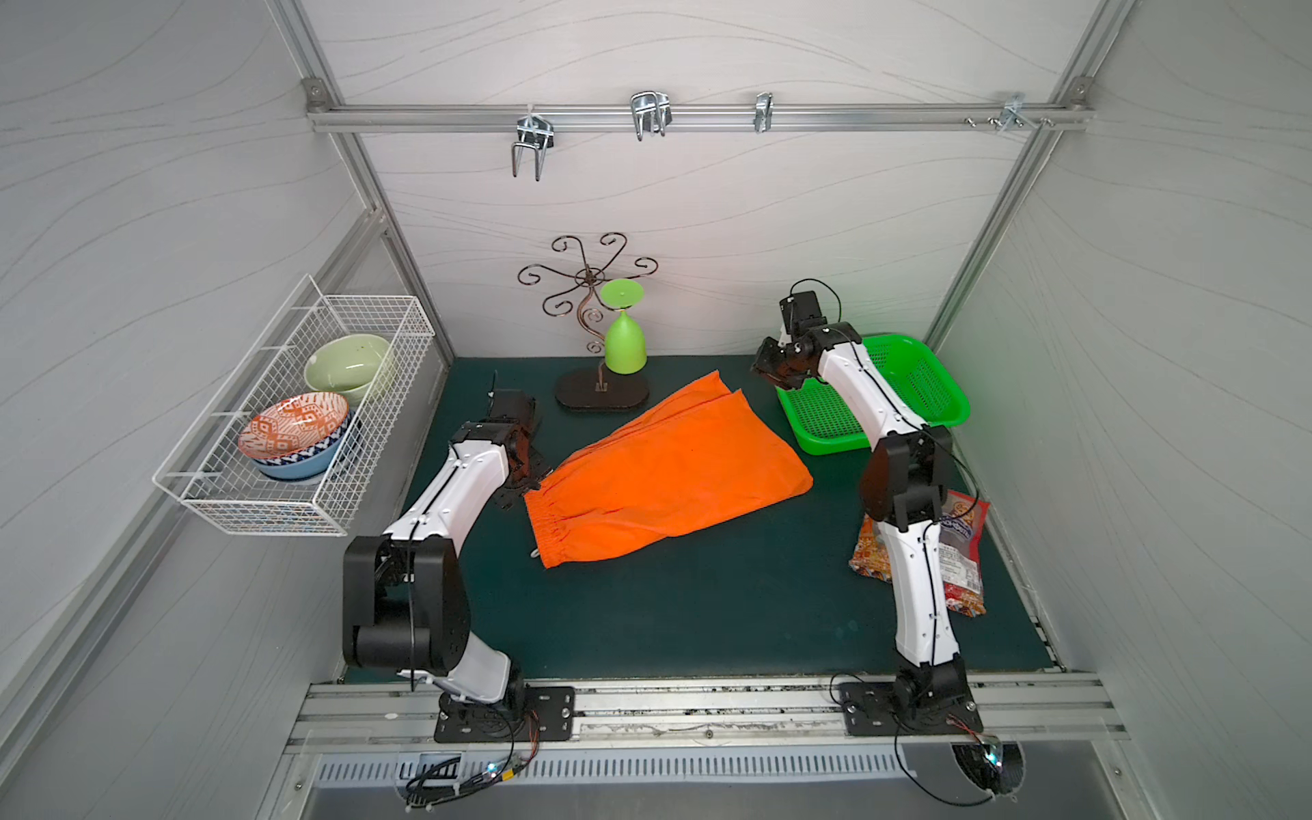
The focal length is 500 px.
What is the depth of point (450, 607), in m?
0.45
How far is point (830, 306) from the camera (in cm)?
83.5
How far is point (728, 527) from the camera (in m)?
0.94
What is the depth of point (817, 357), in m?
0.75
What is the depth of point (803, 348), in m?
0.77
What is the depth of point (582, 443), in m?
1.07
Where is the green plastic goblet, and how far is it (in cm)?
(626, 352), 94.0 cm
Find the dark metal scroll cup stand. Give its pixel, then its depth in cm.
(602, 389), 115.0 cm
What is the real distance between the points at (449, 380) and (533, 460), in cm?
50.2
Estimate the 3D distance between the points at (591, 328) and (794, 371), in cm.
41.5
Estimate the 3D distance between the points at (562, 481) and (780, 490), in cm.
42.0
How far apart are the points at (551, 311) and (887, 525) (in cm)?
61.6
